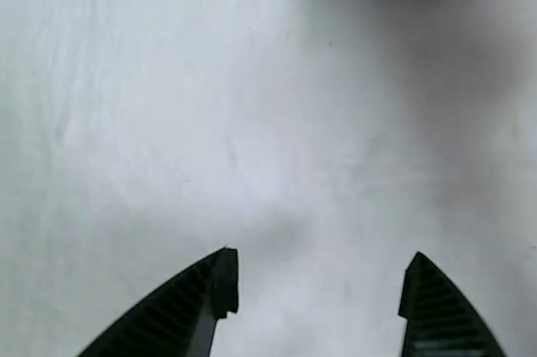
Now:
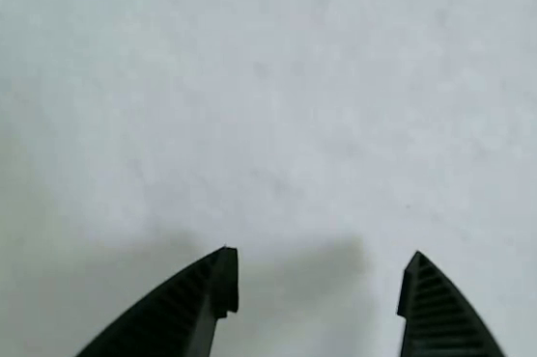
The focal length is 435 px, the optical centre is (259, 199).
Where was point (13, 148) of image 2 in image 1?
hidden
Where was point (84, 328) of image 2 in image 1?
out of view
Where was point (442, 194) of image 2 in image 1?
out of view
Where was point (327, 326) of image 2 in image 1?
out of view
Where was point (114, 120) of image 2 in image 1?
hidden
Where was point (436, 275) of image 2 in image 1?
on the gripper
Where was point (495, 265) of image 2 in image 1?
out of view
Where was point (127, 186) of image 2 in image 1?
out of view
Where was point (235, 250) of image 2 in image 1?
on the gripper
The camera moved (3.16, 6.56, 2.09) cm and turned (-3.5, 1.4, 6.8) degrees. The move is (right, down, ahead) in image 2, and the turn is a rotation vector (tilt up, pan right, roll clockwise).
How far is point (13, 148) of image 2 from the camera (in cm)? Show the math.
In image 1: hidden, so can't triangulate
Depth ≈ 14.9 cm
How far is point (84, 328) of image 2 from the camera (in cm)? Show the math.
In image 1: out of view, so can't triangulate
Depth ≈ 14.0 cm
